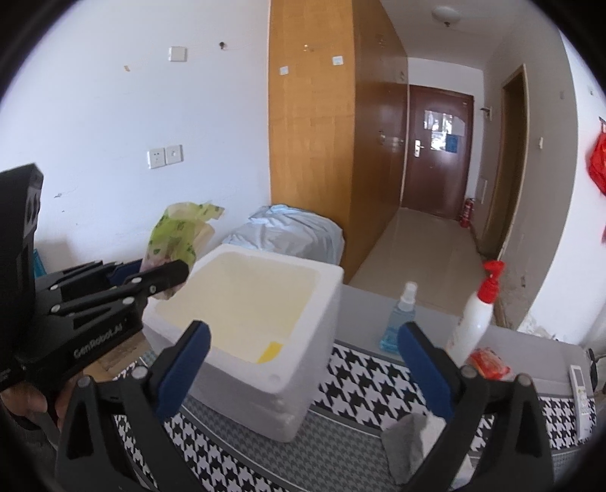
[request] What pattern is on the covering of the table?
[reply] It has a black-and-white houndstooth pattern.
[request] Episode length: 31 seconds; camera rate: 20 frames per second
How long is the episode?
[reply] The episode is 31 seconds long.
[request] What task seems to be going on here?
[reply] Putting a crumpled wrapper into a bin
[request] Which is further off, the spot at pixel (160,150) or the spot at pixel (195,307)? Reply in plain English.
[reply] Between the spot at pixel (160,150) and the spot at pixel (195,307), the more distant from the lens is the spot at pixel (160,150).
[request] The black-and-white houndstooth cloth at pixel (363,378) further away than the spot at pixel (489,258)? (yes/no)
[reply] No
[request] Compute the depth of the spot at pixel (236,140) in camera coordinates. Reply in plain English.
[reply] From the viewpoint of this photo, the spot at pixel (236,140) is 1.18 m away.
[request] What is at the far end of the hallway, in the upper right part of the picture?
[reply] It is a dark reddish-brown door.
